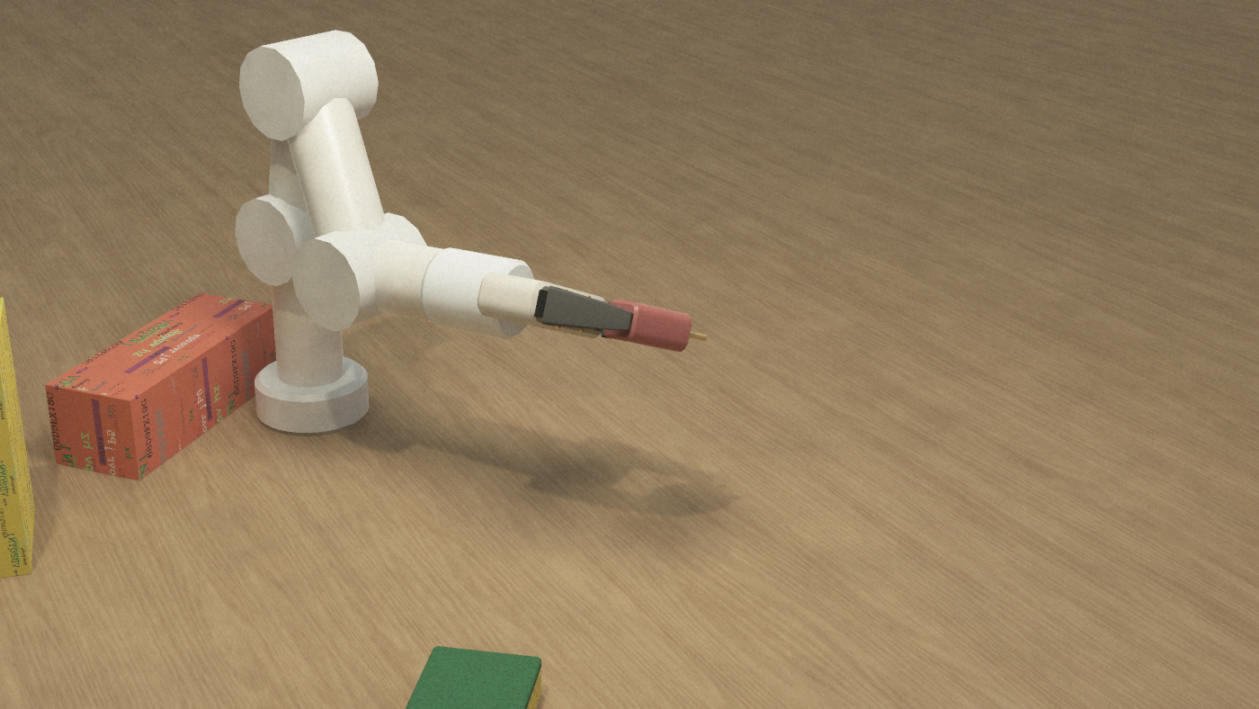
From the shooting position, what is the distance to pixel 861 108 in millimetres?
2220

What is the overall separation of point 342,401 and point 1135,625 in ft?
2.020

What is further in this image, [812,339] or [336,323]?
[812,339]

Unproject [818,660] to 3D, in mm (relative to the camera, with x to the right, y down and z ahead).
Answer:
(118, 191, 959)

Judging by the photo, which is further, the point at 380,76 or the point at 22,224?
the point at 380,76

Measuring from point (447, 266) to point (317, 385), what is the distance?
22.0cm

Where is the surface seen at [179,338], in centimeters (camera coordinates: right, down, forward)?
(-35.9, -1.3, 122.7)

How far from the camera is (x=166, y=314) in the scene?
1272 mm

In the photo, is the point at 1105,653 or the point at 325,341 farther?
the point at 325,341

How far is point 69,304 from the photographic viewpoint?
57.64 inches

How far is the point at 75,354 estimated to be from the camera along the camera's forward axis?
1.359 meters

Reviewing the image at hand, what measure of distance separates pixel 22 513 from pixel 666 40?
5.839 feet

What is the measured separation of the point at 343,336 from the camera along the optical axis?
1409mm

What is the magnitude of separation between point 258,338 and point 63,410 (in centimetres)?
18.3

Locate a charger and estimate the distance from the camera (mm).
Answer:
[656, 327], 998 mm

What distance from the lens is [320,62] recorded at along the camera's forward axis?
3.650 ft

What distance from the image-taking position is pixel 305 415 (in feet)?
3.983

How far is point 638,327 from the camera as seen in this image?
3.252 feet
